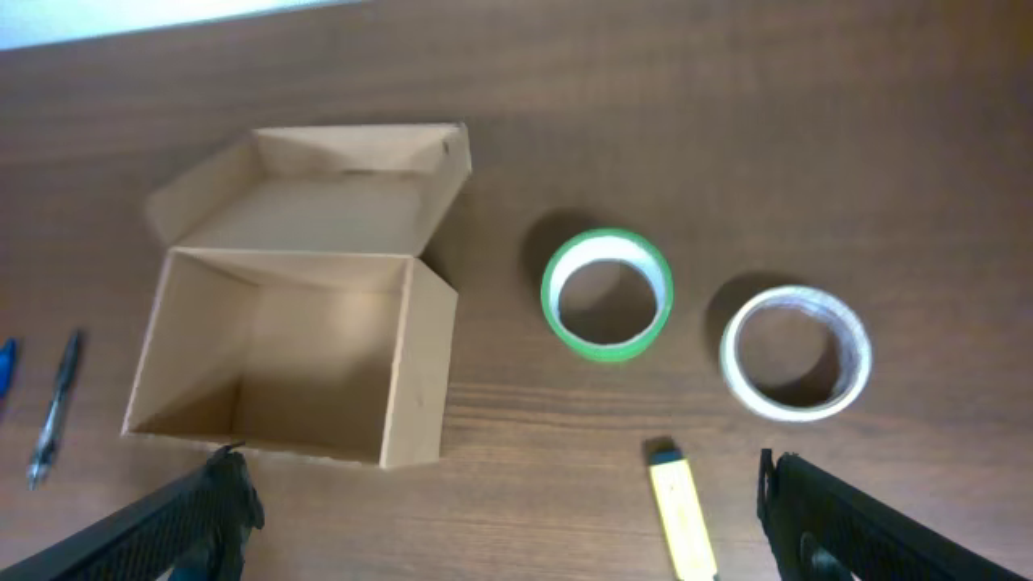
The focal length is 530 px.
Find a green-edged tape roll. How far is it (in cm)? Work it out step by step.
Pixel: (607, 244)
Edge pixels: (561, 246), (655, 340)
Span in pixels = sqrt((655 - 561)^2 + (340 - 246)^2) = 133 px
Actual span ≈ 9.1 cm
Distance = focal length * actual span / span in pixels = 530 * 9.1 / 133 = 36.3 cm
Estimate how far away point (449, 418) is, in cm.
41.0
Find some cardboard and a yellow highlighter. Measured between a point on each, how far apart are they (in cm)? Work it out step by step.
Cardboard: at (299, 341), depth ≈ 45.0 cm
Yellow highlighter: at (669, 465), depth ≈ 36.0 cm
Offset across the image ≈ 30.1 cm
Depth offset = 45.0 - 36.0 = 9.0 cm
Total distance = sqrt(offset across the image^2 + depth offset^2) = sqrt(30.1^2 + 9.0^2) = 31.4 cm
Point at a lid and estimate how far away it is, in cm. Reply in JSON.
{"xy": [307, 188], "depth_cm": 44.7}
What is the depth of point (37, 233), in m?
0.536
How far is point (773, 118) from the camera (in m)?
0.420
